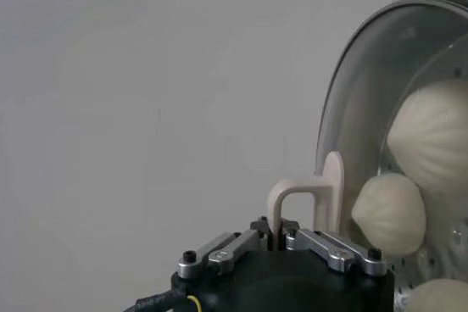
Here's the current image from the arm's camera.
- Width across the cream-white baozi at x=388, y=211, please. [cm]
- Approximately 6.5 cm.
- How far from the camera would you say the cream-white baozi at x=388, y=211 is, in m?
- Its depth is about 0.243 m.
